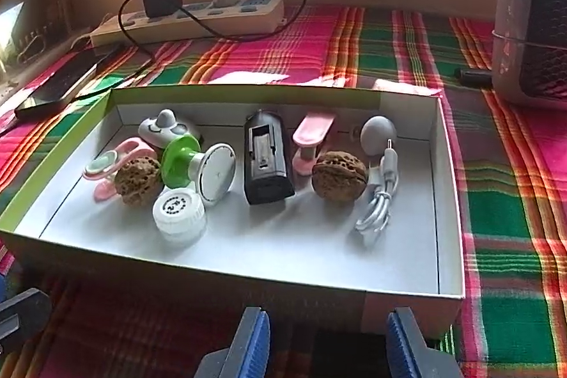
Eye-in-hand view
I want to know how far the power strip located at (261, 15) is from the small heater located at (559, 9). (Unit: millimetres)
around 303 millimetres
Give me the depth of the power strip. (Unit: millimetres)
around 390 millimetres
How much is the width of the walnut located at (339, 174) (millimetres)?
around 29 millimetres
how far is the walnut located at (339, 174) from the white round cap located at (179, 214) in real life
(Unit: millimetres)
around 84 millimetres
